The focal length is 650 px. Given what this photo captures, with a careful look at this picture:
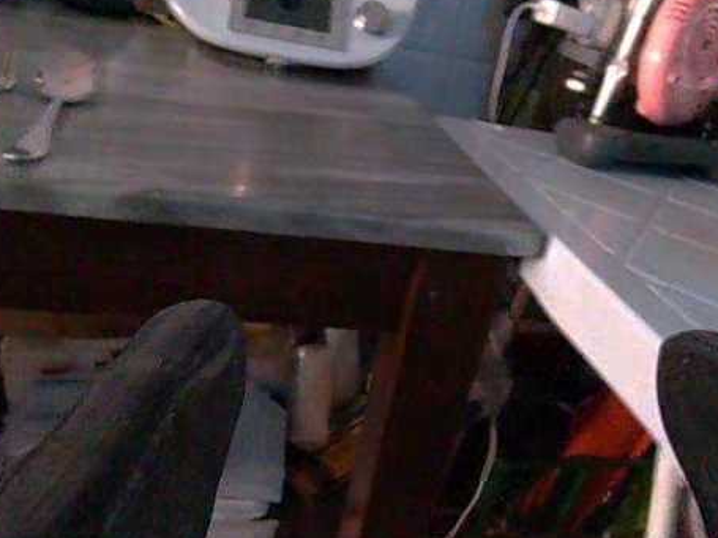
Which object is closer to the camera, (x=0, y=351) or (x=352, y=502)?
(x=352, y=502)

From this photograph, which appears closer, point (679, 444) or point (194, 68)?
point (679, 444)

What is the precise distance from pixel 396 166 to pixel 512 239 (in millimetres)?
113

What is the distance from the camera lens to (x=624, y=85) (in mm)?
693

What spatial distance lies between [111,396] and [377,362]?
421 mm

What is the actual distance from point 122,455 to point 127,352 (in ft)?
0.064

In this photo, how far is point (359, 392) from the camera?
96.1cm

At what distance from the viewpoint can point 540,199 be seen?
467 millimetres

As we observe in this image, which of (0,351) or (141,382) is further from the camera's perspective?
(0,351)

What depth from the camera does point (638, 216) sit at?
0.468m

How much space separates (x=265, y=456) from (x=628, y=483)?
55.4 centimetres

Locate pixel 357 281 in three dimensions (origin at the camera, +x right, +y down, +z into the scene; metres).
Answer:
(0.000, 0.008, 0.398)

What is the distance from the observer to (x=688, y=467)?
9.0 cm

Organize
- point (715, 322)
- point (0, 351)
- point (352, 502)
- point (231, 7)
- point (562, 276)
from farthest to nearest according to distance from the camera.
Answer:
point (0, 351) > point (231, 7) > point (352, 502) > point (562, 276) > point (715, 322)

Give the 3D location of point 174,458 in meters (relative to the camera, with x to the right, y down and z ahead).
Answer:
(-0.021, 0.021, 0.073)

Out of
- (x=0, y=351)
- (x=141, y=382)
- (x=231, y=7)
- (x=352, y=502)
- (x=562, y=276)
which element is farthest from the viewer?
(x=0, y=351)

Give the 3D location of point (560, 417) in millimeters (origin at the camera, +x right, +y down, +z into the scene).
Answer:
(293, 216, 908)

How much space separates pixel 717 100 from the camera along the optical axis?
687 millimetres

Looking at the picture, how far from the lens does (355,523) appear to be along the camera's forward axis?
1.743 feet

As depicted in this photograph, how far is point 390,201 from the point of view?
395mm

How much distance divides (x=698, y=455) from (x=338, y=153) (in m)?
0.400

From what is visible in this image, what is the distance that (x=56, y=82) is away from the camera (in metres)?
0.468

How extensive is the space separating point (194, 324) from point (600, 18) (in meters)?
0.804
